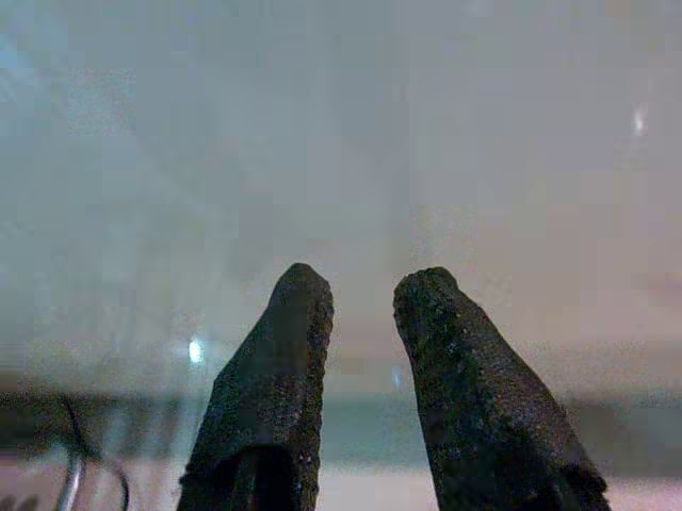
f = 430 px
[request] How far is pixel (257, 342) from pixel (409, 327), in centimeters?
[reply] 3.7
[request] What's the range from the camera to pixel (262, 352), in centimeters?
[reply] 7.0
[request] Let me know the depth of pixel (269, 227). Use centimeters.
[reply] 23.2
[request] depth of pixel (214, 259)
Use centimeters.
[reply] 26.6
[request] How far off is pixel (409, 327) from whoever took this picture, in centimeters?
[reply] 9.5
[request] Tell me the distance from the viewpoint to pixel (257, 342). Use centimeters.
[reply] 7.3
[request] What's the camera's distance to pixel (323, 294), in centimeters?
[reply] 9.4
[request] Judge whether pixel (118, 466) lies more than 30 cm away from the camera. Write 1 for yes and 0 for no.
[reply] 1
